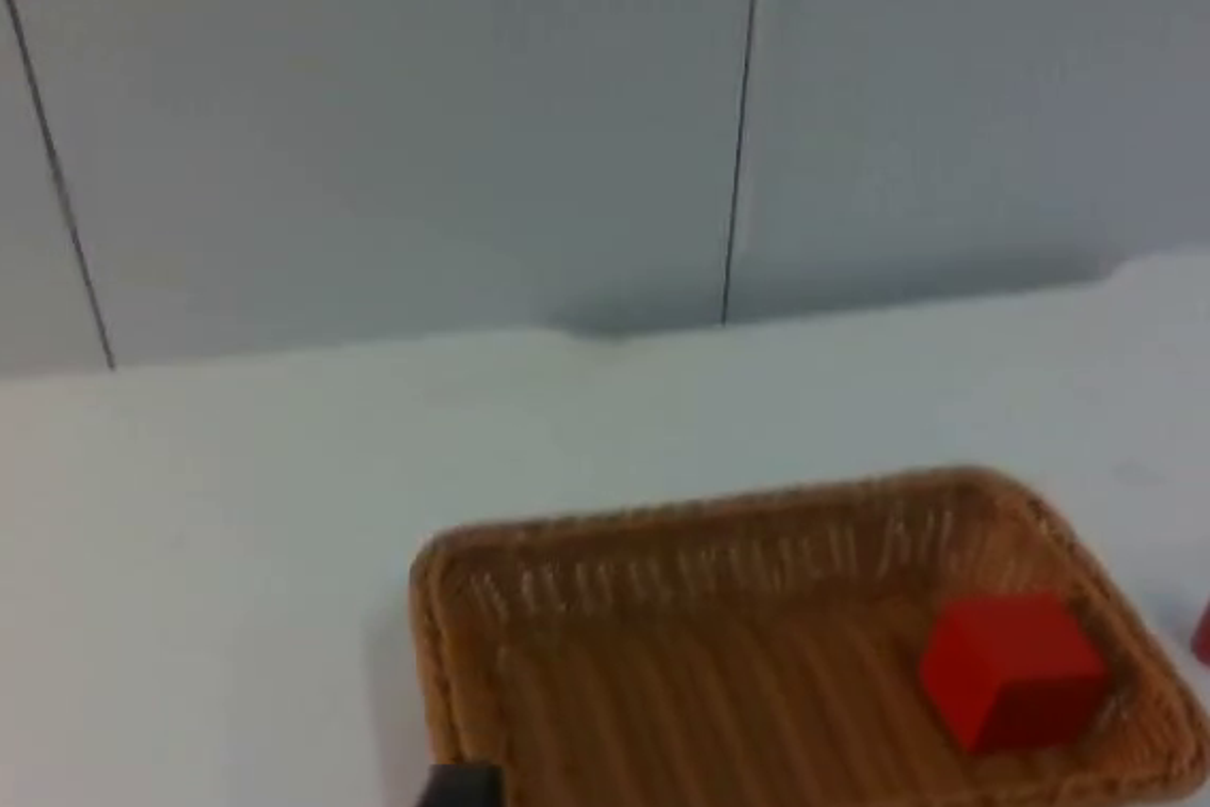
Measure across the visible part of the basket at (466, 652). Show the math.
True size ≈ 30.3 cm
Edges: (430, 729), (1155, 640)
Size in pixels = √((1155 - 430)² + (729 - 640)²) = 730 px
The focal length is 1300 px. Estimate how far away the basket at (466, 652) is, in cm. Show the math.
Distance = focal length × true size / size in pixels = 1300 × 30.3 / 730 = 54.0 cm
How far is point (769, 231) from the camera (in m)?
0.861
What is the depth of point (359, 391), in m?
0.823
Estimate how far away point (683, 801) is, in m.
0.555
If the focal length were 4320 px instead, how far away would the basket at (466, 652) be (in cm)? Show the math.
Distance = focal length × true size / size in pixels = 4320 × 30.3 / 730 = 179.3 cm
